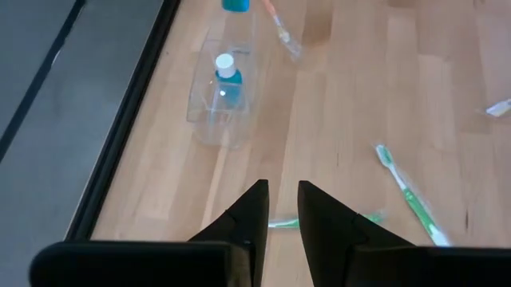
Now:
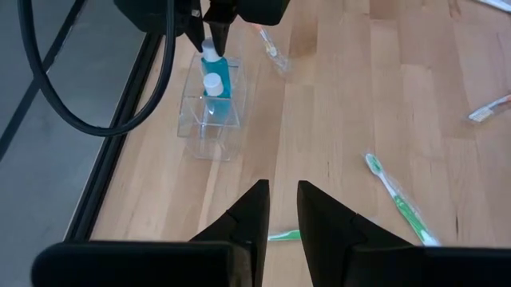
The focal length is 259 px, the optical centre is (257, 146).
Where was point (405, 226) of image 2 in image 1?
[413, 220]
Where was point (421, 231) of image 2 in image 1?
[430, 225]
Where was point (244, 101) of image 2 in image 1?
[255, 88]
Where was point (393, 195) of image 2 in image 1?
[402, 188]
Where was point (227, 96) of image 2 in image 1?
[239, 81]
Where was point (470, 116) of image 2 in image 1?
[488, 110]
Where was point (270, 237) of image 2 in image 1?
[276, 225]
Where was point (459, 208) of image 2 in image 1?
[470, 204]
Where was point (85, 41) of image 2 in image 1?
[95, 23]
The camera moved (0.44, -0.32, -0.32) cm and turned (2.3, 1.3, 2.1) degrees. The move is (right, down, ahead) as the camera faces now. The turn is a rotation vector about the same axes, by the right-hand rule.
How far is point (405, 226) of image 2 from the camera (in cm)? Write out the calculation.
In image 1: (413, 220)
Lens distortion: small
Corrected for the turn = (413, 220) rotated by (-2.3, -1.3, -2.1) degrees = (410, 225)
Parallax in x = 410 - 405 = 5 px, too small to triangulate
Depth ≈ 32.9 cm
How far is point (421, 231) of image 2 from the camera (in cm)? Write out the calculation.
In image 1: (430, 225)
Lens distortion: small
Corrected for the turn = (430, 225) rotated by (-2.3, -1.3, -2.1) degrees = (427, 229)
Parallax in x = 427 - 421 = 6 px, too small to triangulate
Depth ≈ 32.0 cm
